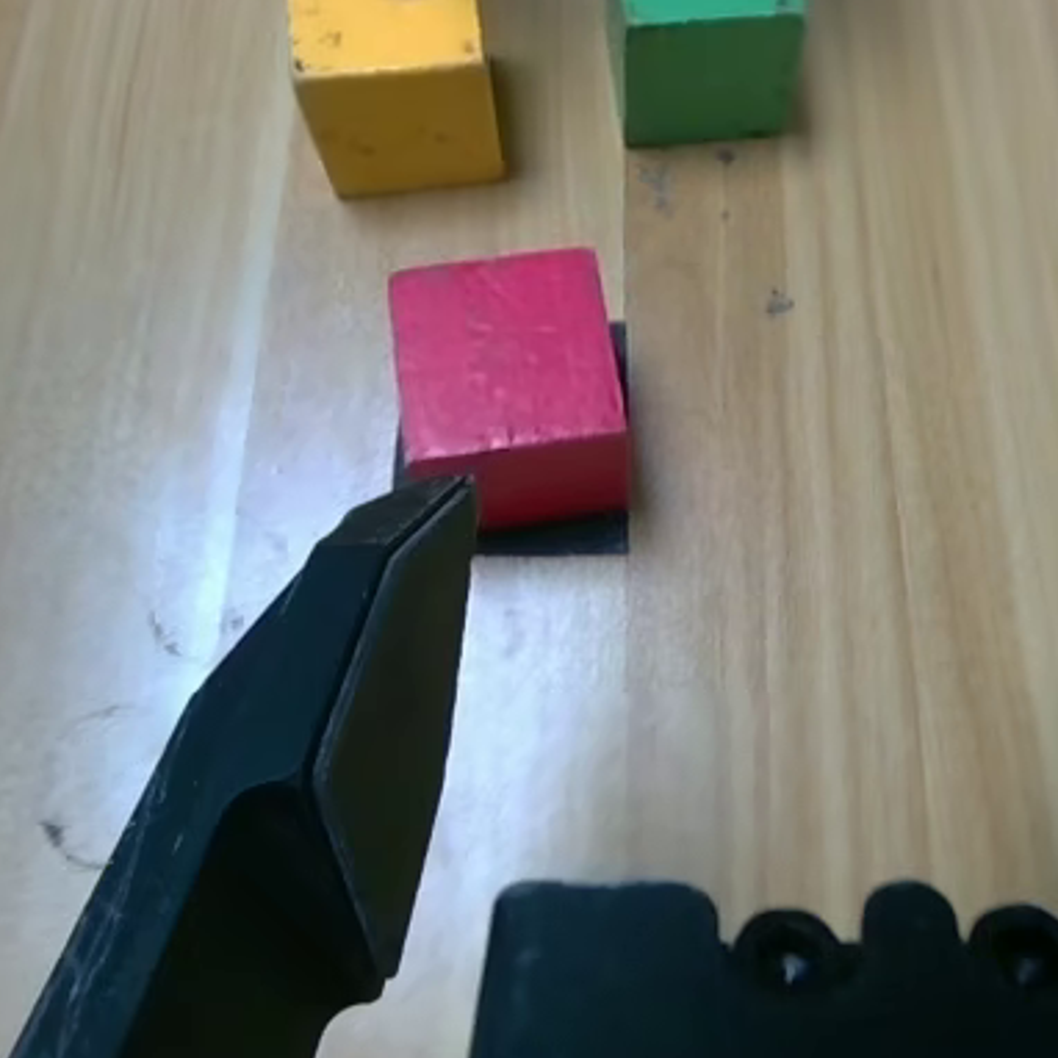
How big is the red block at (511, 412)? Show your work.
Physical size ≈ 5.2 cm
Edge pixels: (491, 261), (527, 524)
Size in pixels = √((527 - 491)² + (524 - 261)²) = 265 px
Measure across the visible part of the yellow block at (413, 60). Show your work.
Physical size ≈ 3.9 cm
Edge pixels: (293, 79), (482, 50)
Size in pixels = √((482 - 293)² + (79 - 50)²) = 191 px
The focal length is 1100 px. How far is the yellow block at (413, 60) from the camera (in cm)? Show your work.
Distance = focal length · physical size / size in pixels = 1100 · 3.9 / 191 = 22.5 cm
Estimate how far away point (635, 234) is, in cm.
25.4
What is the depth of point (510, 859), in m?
0.197
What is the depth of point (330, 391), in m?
0.234
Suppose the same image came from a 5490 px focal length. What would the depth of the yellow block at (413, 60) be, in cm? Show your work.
Distance = focal length · physical size / size in pixels = 5490 · 3.9 / 191 = 112.1 cm
